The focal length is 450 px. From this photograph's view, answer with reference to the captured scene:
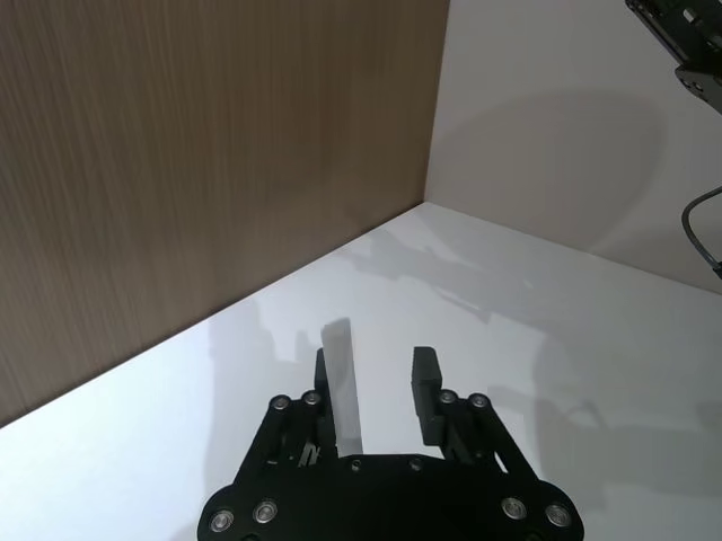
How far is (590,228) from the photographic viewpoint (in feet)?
2.197

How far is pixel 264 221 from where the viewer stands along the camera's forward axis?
52.8cm

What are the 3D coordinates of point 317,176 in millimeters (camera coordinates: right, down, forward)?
(-55, -124, 574)

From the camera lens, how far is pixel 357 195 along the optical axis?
657mm

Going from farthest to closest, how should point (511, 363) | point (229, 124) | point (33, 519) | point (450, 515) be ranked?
point (511, 363) > point (229, 124) > point (33, 519) > point (450, 515)

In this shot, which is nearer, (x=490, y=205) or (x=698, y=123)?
(x=698, y=123)

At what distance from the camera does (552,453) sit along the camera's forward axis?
1.225 ft

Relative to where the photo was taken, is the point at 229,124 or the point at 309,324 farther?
the point at 309,324

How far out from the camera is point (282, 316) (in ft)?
1.681

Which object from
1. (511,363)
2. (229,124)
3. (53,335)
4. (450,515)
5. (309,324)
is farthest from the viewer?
(309,324)

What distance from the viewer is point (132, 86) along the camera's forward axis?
0.351 meters

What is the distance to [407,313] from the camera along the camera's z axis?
532 mm

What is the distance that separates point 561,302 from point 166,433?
47.5 cm

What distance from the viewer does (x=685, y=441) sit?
1.285 feet

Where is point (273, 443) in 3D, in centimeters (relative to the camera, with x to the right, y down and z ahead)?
(-2.9, 5.7, 14.7)

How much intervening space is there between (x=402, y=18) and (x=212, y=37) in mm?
296

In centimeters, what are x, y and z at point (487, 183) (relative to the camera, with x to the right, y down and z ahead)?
(21.3, -14.9, 73.9)

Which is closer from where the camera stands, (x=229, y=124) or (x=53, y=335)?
(x=53, y=335)

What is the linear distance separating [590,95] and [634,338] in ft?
1.080

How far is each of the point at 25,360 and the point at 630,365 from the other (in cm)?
57.7

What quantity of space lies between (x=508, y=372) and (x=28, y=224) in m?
0.441

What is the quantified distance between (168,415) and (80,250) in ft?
0.518

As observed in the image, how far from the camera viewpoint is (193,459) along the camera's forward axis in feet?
1.146
